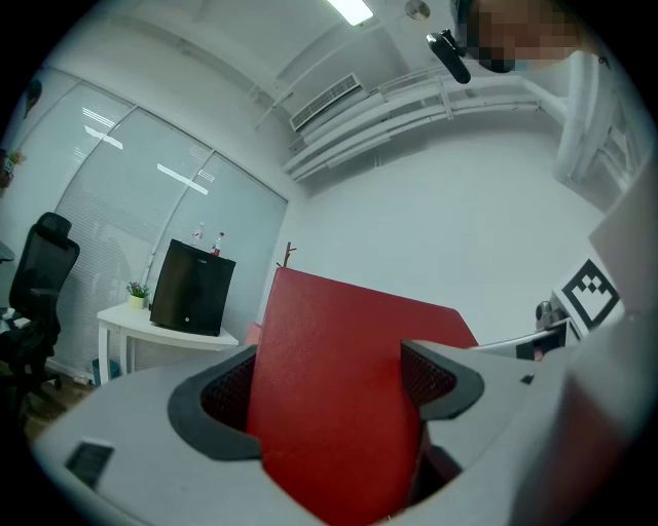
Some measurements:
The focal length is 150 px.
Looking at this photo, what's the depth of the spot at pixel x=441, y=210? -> 96.1 cm
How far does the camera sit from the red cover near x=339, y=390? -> 8.6 cm
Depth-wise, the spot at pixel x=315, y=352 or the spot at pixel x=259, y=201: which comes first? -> The spot at pixel x=315, y=352
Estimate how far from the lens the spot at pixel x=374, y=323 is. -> 12.4 cm
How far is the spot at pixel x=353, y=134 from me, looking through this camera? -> 135.4 cm
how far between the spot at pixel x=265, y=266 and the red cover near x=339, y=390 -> 171.8 cm
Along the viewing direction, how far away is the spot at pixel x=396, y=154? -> 141.4 cm
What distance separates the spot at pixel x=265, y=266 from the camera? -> 164.3 cm
